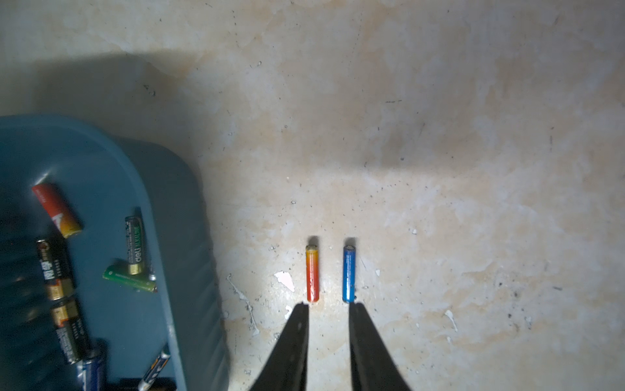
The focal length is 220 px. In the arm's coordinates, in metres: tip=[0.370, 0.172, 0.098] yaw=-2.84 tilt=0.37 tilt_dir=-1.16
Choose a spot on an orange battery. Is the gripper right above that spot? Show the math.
Orange battery: pixel (313, 274)
Going straight down, the gripper lands at: (323, 247)
Gap right in the picture ≈ -0.008 m
Gap up in the picture ≈ -0.018 m
Picture right, in the arm's axes = (cos(yaw), sin(yaw)) = (cos(-2.84), sin(-2.84)) = (-0.955, -0.297)
Picture up, in the arm's axes = (-sin(yaw), cos(yaw)) = (0.297, -0.955)
Move = gap right × picture right + gap up × picture up = -0.008 × (-0.955, -0.297) + (-0.018) × (0.297, -0.955) = (0.002, 0.020) m
Goal = tip + move = (0.370, 0.172) + (0.002, 0.020) = (0.372, 0.192) m
Length of the move = √(0.002² + 0.020²) = 0.02010 m
Lined up (within 0.02 m)? 0.02010 ≥ 0.02, so no
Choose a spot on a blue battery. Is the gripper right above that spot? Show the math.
Blue battery: pixel (349, 274)
Going straight down, the gripper lands at: (323, 247)
Gap right in the picture ≈ 0.021 m
Gap up in the picture ≈ -0.017 m
Picture right, in the arm's axes = (cos(yaw), sin(yaw)) = (cos(-2.84), sin(-2.84)) = (-0.955, -0.297)
Picture up, in the arm's axes = (-sin(yaw), cos(yaw)) = (0.297, -0.955)
Move = gap right × picture right + gap up × picture up = 0.021 × (-0.955, -0.297) + (-0.017) × (0.297, -0.955) = (-0.025, 0.010) m
Goal = tip + move = (0.370, 0.172) + (-0.025, 0.010) = (0.345, 0.182) m
Length of the move = √((-0.025)² + 0.010²) = 0.027 m
Lined up (within 0.02 m)? 0.027 ≥ 0.02, so no
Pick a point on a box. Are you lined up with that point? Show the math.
Box: pixel (183, 236)
Going straight down, the gripper lands at: (323, 247)
Gap right in the picture ≈ -0.089 m
Gap up in the picture ≈ 0.020 m
Picture right, in the arm's axes = (cos(yaw), sin(yaw)) = (cos(-2.84), sin(-2.84)) = (-0.955, -0.297)
Picture up, in the arm's axes = (-sin(yaw), cos(yaw)) = (0.297, -0.955)
Move = gap right × picture right + gap up × picture up = -0.089 × (-0.955, -0.297) + 0.020 × (0.297, -0.955) = (0.091, 0.007) m
Goal = tip + move = (0.370, 0.172) + (0.091, 0.007) = (0.461, 0.179) m
Length of the move = √(0.091² + 0.007²) = 0.091 m
Lined up (within 0.02 m)? 0.091 ≥ 0.02, so no
